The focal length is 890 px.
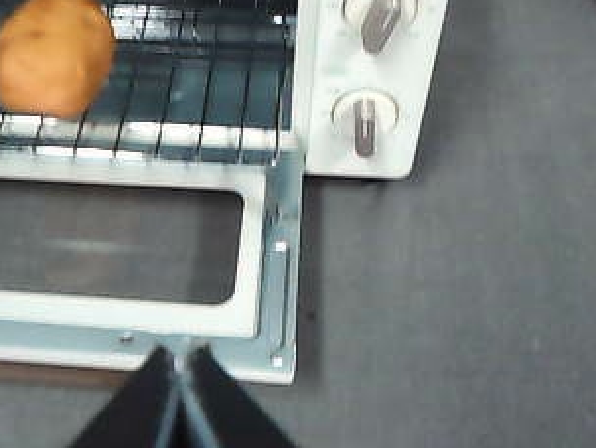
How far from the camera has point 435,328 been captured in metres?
0.514

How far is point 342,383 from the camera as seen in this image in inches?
19.20

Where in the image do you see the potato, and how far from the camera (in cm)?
[54, 50], 46.8 cm

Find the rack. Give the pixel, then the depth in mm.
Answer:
(133, 89), 589 mm

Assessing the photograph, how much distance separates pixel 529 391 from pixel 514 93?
238mm

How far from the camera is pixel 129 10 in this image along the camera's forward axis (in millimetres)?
638

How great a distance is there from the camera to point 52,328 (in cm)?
46.7

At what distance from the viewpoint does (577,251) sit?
557mm

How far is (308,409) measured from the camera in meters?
0.477

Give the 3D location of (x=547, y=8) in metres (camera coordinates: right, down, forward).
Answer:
(0.191, -0.167, 0.713)

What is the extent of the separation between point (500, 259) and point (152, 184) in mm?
213

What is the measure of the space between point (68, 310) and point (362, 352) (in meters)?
0.164

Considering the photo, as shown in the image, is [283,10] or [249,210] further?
[283,10]

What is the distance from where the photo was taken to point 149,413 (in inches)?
4.10

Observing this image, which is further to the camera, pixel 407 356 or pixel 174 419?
pixel 407 356

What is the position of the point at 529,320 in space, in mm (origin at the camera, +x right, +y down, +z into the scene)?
(128, 54, 522)

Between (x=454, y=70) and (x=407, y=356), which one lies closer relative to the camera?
(x=407, y=356)

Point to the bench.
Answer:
(525, 318)

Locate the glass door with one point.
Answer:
[42,247]

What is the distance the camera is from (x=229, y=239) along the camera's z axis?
0.548 m

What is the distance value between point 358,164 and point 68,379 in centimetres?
21.3
